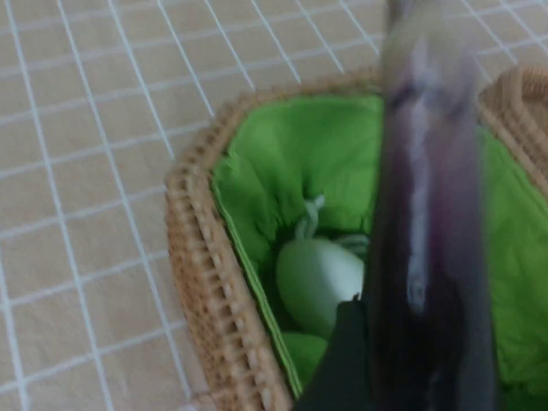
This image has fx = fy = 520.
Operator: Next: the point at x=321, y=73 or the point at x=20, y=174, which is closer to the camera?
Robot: point at x=20, y=174
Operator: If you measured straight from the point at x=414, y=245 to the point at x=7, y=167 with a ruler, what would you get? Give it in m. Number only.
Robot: 0.339
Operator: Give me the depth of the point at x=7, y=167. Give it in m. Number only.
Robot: 0.364
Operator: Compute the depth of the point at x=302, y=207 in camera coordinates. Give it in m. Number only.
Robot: 0.301
